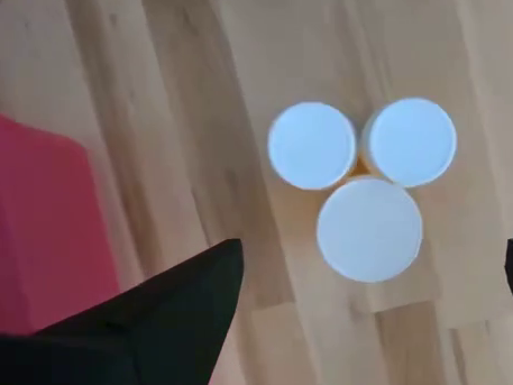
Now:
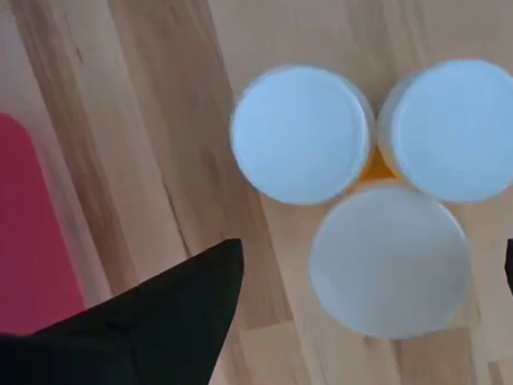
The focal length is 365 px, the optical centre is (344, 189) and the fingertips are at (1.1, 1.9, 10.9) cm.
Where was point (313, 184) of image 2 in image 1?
[321, 176]
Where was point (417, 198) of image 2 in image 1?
[387, 186]
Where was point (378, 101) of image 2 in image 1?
[361, 125]
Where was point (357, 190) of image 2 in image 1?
[348, 181]
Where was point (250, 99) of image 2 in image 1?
[281, 123]
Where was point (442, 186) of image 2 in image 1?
[402, 176]
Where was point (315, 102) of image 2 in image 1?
[323, 125]
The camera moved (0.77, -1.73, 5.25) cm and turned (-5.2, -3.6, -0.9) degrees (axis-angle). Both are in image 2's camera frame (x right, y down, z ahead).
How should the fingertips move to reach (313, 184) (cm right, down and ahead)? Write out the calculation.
Match in image 1: (321, 176)
Lens distortion: small
With the camera's turn undone = (321, 176) rotated by (5.2, 3.6, 0.9) degrees = (344, 142)
Disparity in y = 142 − 184 = -42 px
Pixels from centre = 142 − 189 = -47 px
Depth = (focal length × move down − pixels from centre × move ahead) / disparity = (365 × (-1.73) − (-47) × 5.25) / (-42) = (-631.45 − (-246.75)) / (-42) = -384.7 / (-42) = 9.2 cm
Right of the camera = (x − centre x) × depth / focal length = (313 − 344) × 9.2 / 365 = -0.8 cm
Down from the camera = (y − centre y) × depth / focal length = (184 − 189) × 9.2 / 365 = -0.1 cm
Offset = (right, down, depth) − fingertips = (-0.8, -0.1, 9.2) − (1.1, 1.9, 10.9) = (-1.9, -2.0, -1.7) cm
Would the fingertips close on that exact spot? no
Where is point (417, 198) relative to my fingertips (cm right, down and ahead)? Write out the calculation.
Match in image 1: (387, 186)
Lens distortion: small
With the camera's turn undone = (387, 186) rotated by (5.2, 3.6, 0.9) degrees = (411, 153)
Disparity in y = 153 − 198 = -45 px
Pixels from centre = 153 − 189 = -36 px
Depth = (focal length × move down − pixels from centre × move ahead) / disparity = (365 × (-1.73) − (-36) × 5.25) / (-45) = (-631.45 − (-189)) / (-45) = -442.45 / (-45) = 9.8 cm
Right of the camera = (x − centre x) × depth / focal length = (417 − 344) × 9.8 / 365 = 2.0 cm
Down from the camera = (y − centre y) × depth / focal length = (198 − 189) × 9.8 / 365 = 0.2 cm
Offset = (right, down, depth) − fingertips = (2.0, 0.2, 9.8) − (1.1, 1.9, 10.9) = (0.9, -1.7, -1.1) cm
Would the fingertips close on that exact spot? no
